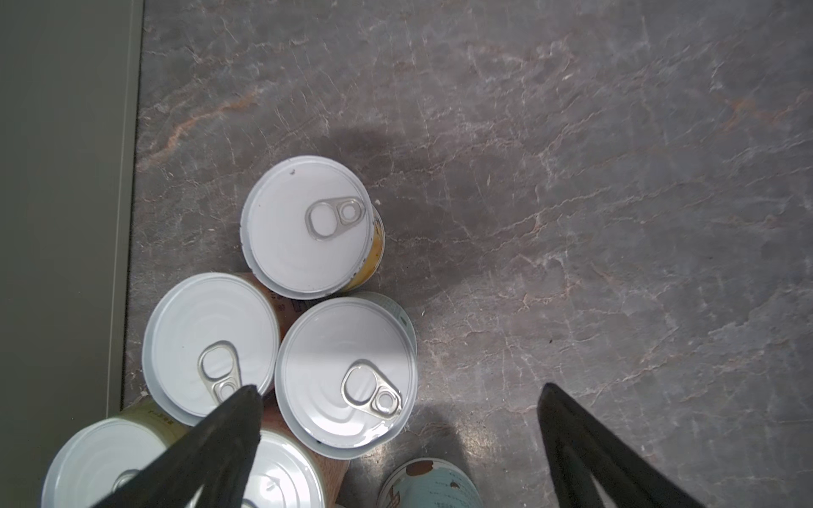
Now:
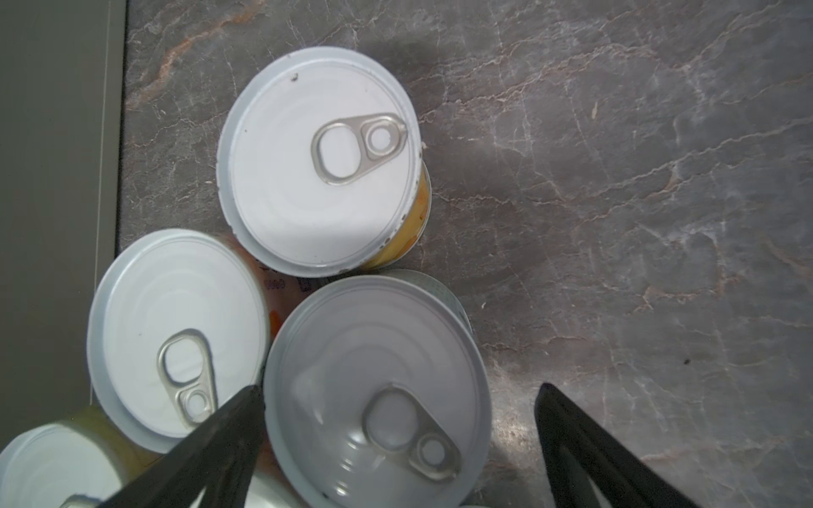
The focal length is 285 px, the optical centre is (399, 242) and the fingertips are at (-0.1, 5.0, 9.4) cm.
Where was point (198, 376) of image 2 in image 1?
[229, 372]
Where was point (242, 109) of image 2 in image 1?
[257, 190]
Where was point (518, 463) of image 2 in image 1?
[450, 422]
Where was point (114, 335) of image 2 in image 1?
[161, 349]
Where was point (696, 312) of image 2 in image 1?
[554, 309]
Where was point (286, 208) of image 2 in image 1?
[289, 255]
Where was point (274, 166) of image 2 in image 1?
[280, 228]
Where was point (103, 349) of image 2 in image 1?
[152, 359]
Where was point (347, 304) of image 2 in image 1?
[330, 316]
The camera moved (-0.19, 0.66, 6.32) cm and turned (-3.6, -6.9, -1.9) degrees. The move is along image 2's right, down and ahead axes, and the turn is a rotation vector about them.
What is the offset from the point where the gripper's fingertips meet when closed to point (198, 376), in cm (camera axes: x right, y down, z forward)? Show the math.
Match in image 1: (229, 372)
Lens distortion: small
Corrected for the turn = (229, 372) rotated by (3.6, 6.9, 1.9) degrees = (273, 339)
Shift in x = 273 - 198 = 75 px
Pixels from centre = 273 - 399 = -126 px
Depth = (focal length · move right - pixels from centre · move ahead) / shift = (285 · (-0.19) - (-126) · 6.32) / 75 = (-54.15 - (-796.32)) / 75 = 742.17 / 75 = 9.9 cm
Right of the camera ≈ -7.0 cm
Down from the camera ≈ 4.4 cm
From the fingertips = (right, down, depth) - fingertips = (-7.0, 4.4, 9.9) - (-0.1, 5.0, 9.4) = (-6.9, -0.6, 0.5) cm
Between the fingers? no
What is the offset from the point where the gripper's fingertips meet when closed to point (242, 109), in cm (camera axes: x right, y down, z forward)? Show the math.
Match in image 1: (257, 190)
Lens distortion: small
Corrected for the turn = (257, 190) rotated by (3.6, 6.9, 1.9) degrees = (298, 170)
Shift in y = 170 - 109 = 61 px
Pixels from centre = 170 - 242 = -72 px
Depth = (focal length · move down - pixels from centre · move ahead) / shift = (285 · 0.66 - (-72) · 6.32) / 61 = (188.1 - (-455.04)) / 61 = 643.14 / 61 = 10.5 cm
Right of the camera ≈ -5.8 cm
Down from the camera ≈ -4.6 cm
From the fingertips = (right, down, depth) - fingertips = (-5.8, -4.6, 10.5) - (-0.1, 5.0, 9.4) = (-5.7, -9.6, 1.1) cm
Between the fingers? no
